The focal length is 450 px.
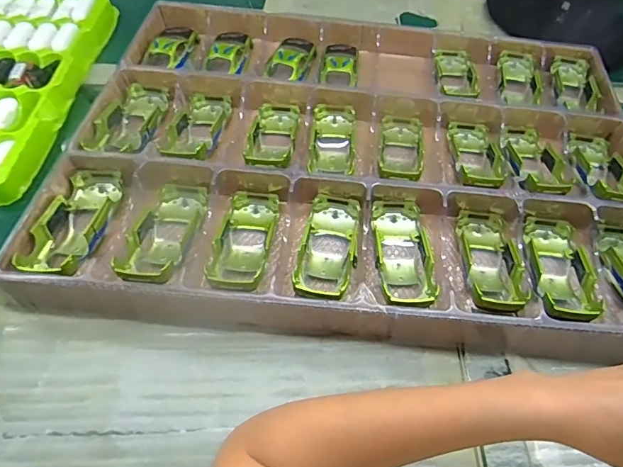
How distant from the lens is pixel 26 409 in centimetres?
39.5

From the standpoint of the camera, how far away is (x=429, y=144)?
54.3 cm

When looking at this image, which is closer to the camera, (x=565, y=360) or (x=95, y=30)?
(x=565, y=360)

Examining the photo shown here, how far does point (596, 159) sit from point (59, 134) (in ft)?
2.258

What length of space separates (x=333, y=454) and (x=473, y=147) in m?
0.428

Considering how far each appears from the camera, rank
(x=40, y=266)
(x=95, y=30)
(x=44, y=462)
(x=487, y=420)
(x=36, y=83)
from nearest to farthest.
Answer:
(x=487, y=420), (x=44, y=462), (x=40, y=266), (x=36, y=83), (x=95, y=30)

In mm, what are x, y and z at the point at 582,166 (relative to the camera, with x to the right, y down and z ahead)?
(328, -81, 507)

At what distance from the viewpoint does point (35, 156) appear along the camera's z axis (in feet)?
1.817

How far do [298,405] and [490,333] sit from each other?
8.50 inches

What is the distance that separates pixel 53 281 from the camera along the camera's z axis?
1.337 ft

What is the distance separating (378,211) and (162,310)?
23.7cm

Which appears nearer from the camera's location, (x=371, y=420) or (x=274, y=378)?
(x=371, y=420)

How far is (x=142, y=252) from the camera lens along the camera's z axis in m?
0.462

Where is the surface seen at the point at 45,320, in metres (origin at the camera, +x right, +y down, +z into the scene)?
(-0.242, 0.080, 0.440)

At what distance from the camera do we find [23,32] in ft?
2.171

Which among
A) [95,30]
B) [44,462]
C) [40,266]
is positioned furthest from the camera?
[95,30]

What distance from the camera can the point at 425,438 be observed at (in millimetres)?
272

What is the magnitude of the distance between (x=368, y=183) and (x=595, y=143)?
0.333 m

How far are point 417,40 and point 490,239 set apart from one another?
0.330 meters

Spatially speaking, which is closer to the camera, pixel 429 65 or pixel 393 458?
pixel 393 458

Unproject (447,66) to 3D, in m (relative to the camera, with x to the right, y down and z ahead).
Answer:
(0.207, -0.253, 0.653)

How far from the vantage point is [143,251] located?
0.464m

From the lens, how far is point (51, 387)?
407mm
